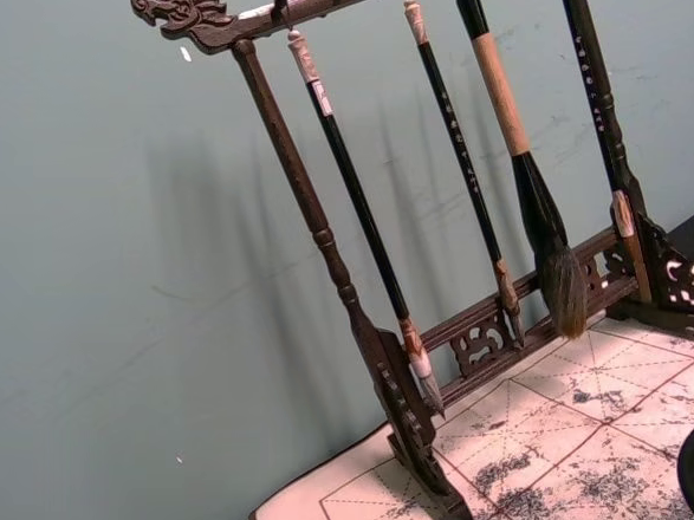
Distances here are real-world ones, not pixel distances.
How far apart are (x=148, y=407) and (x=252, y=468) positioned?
103 millimetres

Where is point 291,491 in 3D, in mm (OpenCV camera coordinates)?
(-39, 164, 330)

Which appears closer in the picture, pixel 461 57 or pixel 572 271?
pixel 572 271

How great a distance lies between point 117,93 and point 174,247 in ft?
0.39

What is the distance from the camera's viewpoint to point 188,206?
0.35m

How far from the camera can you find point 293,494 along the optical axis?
0.33m

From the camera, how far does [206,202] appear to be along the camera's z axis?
35.9 cm

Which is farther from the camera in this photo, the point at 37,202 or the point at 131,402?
the point at 131,402

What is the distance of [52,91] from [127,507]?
31.7 cm

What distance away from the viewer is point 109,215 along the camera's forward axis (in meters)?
0.33

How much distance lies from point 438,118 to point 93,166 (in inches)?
11.35

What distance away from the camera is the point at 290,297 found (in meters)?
0.39

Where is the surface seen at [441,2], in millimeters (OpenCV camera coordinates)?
(84, -230, 412)

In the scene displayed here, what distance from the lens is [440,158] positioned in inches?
16.94

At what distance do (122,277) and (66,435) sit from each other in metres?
0.12

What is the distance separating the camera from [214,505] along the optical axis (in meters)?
0.39

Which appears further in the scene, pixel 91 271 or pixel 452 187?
pixel 452 187

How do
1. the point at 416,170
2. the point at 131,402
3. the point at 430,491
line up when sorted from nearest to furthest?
1. the point at 430,491
2. the point at 131,402
3. the point at 416,170

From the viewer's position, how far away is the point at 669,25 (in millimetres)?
511

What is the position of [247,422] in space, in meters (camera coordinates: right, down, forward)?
(-0.083, 0.136, 0.390)

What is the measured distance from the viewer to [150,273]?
35.0 cm

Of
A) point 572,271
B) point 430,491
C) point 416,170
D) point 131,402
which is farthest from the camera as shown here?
point 416,170

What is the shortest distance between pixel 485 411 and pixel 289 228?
0.20 meters
